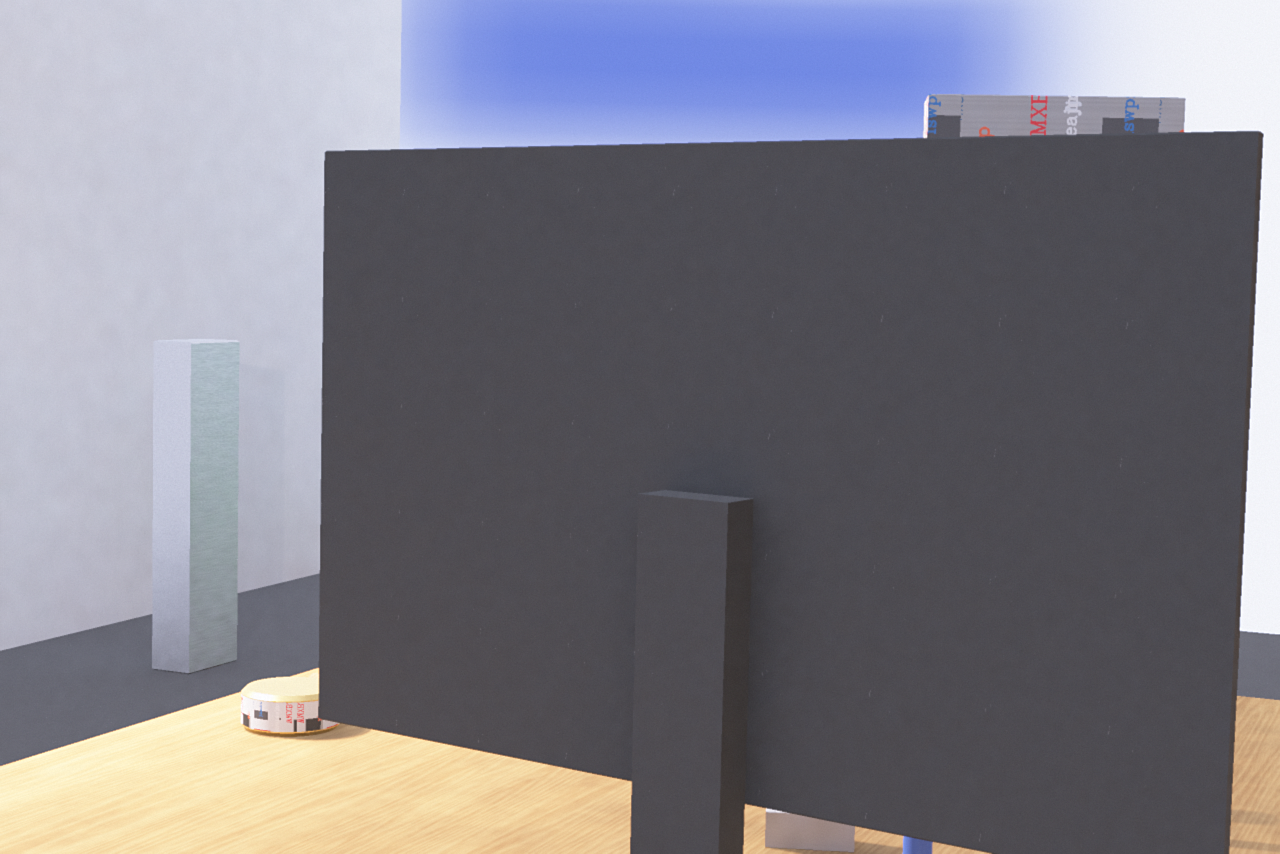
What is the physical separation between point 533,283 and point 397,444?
0.138 m

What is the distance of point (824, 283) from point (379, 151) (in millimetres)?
307

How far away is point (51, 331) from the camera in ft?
16.736

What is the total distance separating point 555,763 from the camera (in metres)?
1.093

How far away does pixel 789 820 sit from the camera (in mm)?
1351

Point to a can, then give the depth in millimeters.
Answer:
[283,707], 1635 millimeters

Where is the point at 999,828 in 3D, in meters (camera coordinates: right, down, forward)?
(0.173, 0.194, 0.942)

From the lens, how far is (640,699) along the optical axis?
102.6cm

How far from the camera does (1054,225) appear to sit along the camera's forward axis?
911 millimetres

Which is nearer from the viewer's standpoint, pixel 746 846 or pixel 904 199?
pixel 904 199

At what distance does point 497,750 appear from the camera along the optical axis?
1116 millimetres

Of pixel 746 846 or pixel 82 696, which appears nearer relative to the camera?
pixel 746 846

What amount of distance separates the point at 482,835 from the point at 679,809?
38.6 cm

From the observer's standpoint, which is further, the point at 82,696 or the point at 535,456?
the point at 82,696

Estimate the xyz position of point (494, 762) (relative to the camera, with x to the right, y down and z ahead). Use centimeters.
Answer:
(-11.7, 27.0, 157.2)

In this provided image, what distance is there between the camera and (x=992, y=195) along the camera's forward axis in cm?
92.8

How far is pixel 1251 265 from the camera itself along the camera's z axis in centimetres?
86.1

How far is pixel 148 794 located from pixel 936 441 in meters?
0.764
